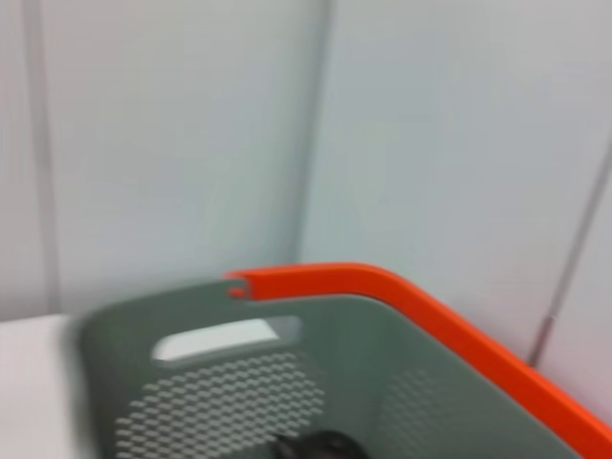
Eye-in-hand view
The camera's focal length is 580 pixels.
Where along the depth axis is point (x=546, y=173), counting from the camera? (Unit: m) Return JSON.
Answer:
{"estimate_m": 0.422}
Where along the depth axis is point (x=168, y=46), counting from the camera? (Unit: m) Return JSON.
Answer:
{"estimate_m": 0.594}
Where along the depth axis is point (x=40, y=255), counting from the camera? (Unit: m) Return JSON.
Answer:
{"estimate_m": 0.634}
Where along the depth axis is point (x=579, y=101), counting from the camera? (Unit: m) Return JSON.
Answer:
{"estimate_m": 0.392}
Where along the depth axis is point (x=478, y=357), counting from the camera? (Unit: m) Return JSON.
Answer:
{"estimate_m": 0.385}
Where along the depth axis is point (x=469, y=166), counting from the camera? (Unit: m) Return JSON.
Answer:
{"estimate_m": 0.494}
